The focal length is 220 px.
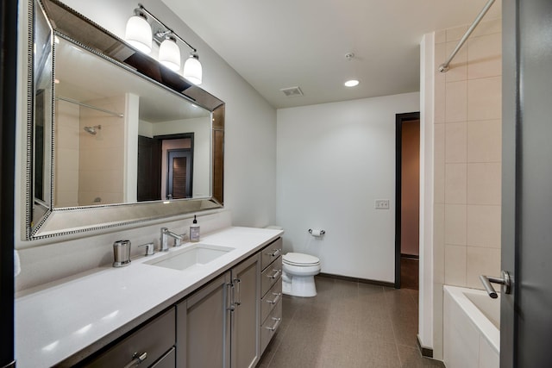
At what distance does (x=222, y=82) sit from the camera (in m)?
2.11

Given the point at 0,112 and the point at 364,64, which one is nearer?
the point at 0,112

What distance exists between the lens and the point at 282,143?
3.44 metres

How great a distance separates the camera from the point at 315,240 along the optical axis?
10.7 ft

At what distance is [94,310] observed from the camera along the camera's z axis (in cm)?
72

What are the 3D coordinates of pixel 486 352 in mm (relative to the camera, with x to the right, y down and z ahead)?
(1096, 879, 1157)

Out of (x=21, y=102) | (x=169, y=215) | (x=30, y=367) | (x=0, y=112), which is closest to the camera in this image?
(x=0, y=112)

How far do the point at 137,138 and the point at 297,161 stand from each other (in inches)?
91.6

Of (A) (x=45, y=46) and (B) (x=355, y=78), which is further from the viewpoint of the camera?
(B) (x=355, y=78)

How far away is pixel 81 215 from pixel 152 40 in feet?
3.44

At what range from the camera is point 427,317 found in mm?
1757

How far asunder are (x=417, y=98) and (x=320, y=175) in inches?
60.3

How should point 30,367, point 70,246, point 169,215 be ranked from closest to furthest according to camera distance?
point 30,367 < point 70,246 < point 169,215

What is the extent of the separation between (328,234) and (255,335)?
1.92 m

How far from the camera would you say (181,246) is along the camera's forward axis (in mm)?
1475

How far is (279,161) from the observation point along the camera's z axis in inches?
136

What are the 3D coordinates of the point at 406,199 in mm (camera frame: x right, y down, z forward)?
(2389, 284, 4070)

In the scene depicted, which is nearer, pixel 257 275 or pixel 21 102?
pixel 21 102

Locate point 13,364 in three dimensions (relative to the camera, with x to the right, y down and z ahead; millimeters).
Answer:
(-425, 293, 360)

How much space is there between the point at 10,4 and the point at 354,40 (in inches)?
80.1

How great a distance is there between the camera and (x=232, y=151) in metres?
2.27

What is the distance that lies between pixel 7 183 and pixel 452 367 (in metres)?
2.41

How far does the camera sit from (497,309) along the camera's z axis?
1513mm
